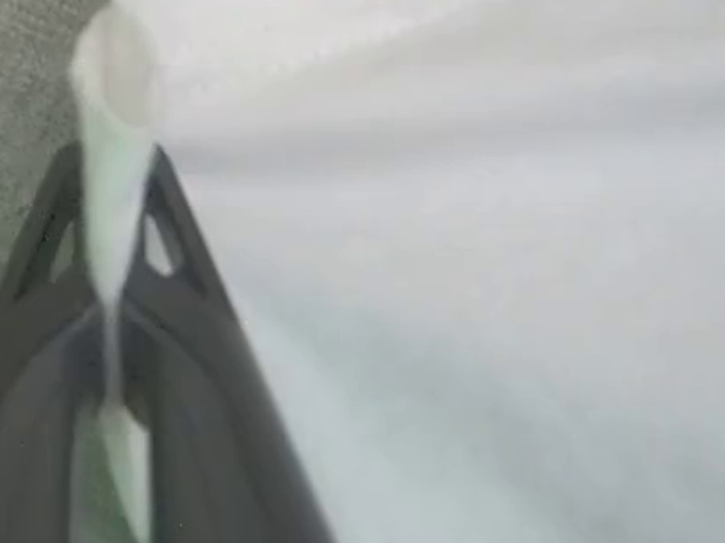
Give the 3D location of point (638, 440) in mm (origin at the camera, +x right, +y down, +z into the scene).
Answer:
(35, 21, 137)

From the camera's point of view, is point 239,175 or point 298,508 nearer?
point 298,508

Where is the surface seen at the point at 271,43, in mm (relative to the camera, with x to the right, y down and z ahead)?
(-11, -31, 118)

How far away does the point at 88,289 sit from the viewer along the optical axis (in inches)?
3.08

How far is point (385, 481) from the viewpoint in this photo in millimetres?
122

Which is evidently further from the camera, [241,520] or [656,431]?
[656,431]

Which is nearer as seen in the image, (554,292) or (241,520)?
(241,520)

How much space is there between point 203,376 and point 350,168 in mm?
54

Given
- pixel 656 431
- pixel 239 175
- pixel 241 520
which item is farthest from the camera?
pixel 656 431

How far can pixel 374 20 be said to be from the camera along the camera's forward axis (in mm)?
125

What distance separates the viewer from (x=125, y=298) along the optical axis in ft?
0.26

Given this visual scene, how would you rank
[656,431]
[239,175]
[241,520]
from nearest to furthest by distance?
[241,520]
[239,175]
[656,431]

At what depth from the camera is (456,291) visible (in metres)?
0.13

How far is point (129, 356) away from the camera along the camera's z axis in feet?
0.26

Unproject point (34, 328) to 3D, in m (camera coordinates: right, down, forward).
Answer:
(-0.028, 0.006, 0.073)

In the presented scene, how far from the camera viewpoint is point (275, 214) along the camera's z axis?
4.60 inches

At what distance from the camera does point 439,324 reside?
125 millimetres

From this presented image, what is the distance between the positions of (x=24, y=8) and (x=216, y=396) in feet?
0.21

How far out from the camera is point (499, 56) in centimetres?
13.2

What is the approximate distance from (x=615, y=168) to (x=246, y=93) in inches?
2.19

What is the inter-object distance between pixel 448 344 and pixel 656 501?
0.04 m

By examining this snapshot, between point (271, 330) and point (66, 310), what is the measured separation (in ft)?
0.14

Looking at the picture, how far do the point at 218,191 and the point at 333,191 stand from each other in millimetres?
16
